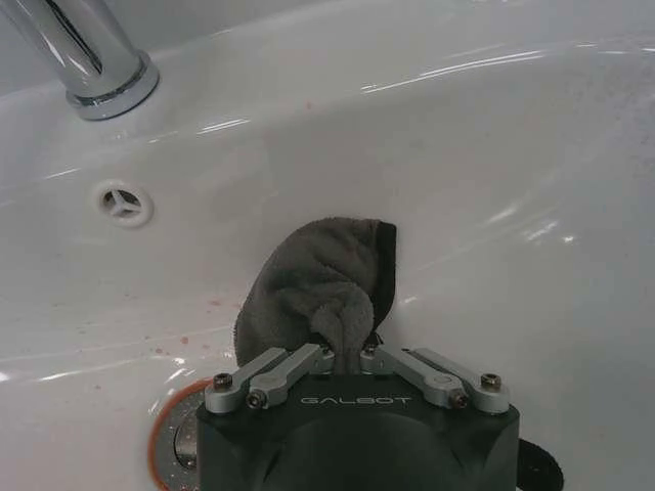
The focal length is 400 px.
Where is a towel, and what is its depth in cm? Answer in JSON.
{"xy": [312, 285], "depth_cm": 19.8}
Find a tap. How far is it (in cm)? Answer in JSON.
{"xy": [86, 56], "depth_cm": 19.0}
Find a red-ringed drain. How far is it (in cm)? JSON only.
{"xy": [168, 434], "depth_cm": 22.6}
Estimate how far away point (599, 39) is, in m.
0.161
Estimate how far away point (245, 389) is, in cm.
12.4
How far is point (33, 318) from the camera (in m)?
0.235
